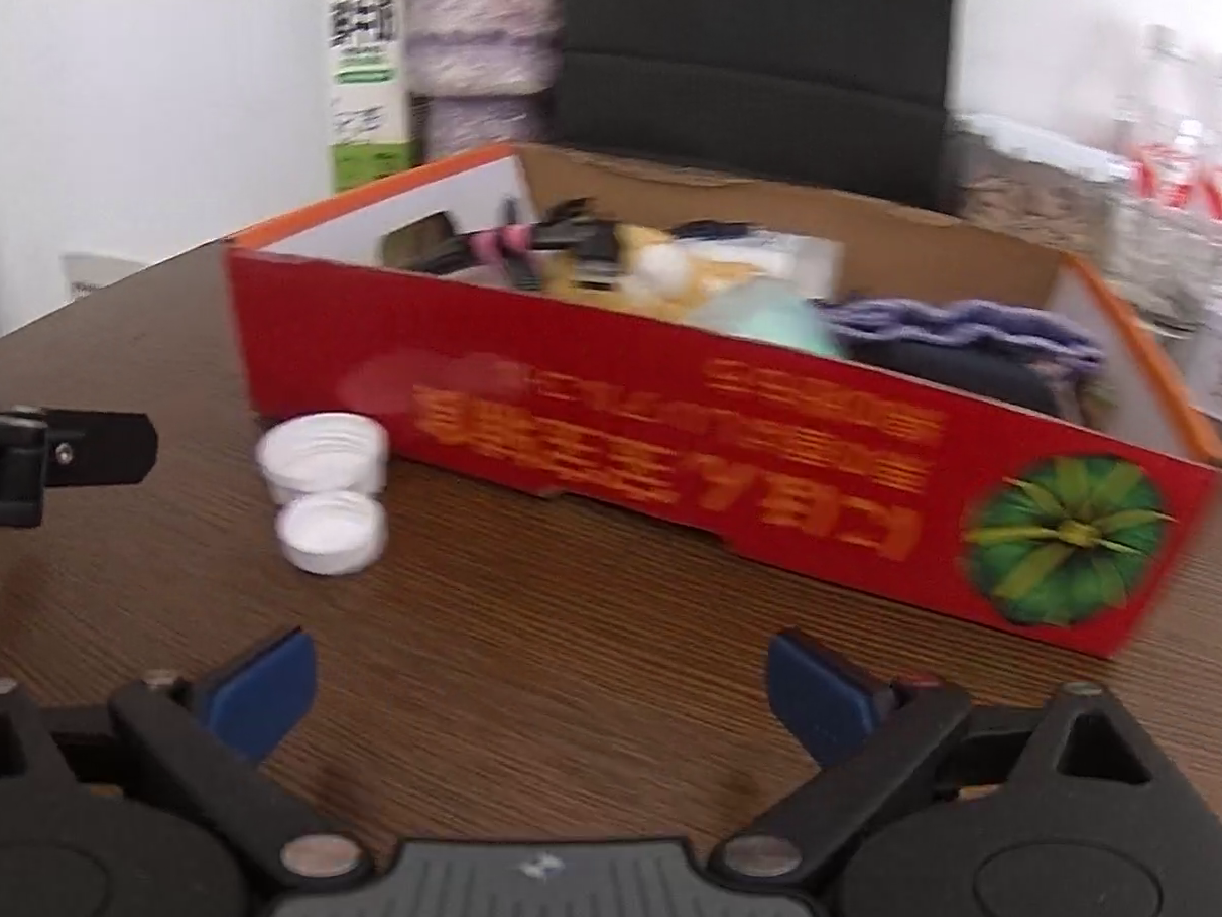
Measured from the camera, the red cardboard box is 0.175m away.
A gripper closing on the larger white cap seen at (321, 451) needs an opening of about 0.042m.
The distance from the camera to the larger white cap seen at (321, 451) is 0.233m.
